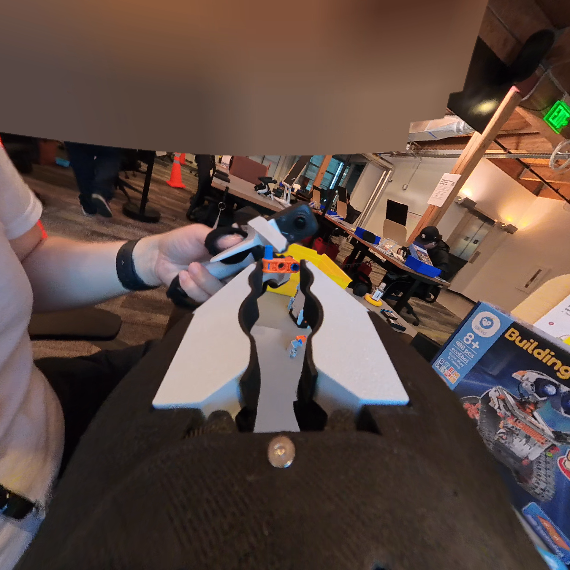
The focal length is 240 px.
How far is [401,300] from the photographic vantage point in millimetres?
2626

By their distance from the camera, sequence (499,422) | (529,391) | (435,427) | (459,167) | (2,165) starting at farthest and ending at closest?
(459,167) → (499,422) → (529,391) → (2,165) → (435,427)

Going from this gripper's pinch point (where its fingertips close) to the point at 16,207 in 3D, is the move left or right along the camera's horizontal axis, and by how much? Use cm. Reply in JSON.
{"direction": "left", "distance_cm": 27.6}

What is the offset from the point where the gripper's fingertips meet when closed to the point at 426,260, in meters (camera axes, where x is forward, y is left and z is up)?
(2.302, -1.457, 0.241)

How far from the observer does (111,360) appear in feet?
1.354

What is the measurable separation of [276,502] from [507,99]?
4442 mm

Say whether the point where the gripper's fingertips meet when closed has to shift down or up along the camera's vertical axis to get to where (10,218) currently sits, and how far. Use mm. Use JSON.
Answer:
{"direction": "up", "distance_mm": 55}

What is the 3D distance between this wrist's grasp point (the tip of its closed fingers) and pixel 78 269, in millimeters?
275

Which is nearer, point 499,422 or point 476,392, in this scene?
point 499,422

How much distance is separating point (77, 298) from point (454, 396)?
37.8 cm

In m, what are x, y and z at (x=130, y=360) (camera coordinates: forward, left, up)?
(0.420, 0.272, -0.132)

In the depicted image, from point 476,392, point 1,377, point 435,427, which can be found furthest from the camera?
point 476,392

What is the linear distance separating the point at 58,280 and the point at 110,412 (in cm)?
31.5

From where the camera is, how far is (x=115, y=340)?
3.928 ft

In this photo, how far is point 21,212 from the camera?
0.829 feet

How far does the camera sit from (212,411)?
0.208 ft

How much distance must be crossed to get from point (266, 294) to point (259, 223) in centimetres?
44.7

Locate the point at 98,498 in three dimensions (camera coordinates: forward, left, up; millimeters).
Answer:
(47, 37, -42)

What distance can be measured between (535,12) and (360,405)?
4533mm

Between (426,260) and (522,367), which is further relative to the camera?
(426,260)

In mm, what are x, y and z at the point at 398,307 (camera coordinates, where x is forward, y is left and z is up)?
(2661, -1260, -246)

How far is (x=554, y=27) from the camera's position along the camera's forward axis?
2595mm

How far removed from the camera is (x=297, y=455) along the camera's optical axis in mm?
50

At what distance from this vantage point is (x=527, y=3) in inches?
95.25

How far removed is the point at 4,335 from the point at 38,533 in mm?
231

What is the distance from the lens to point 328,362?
0.244 ft

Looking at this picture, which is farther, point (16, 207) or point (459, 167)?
point (459, 167)
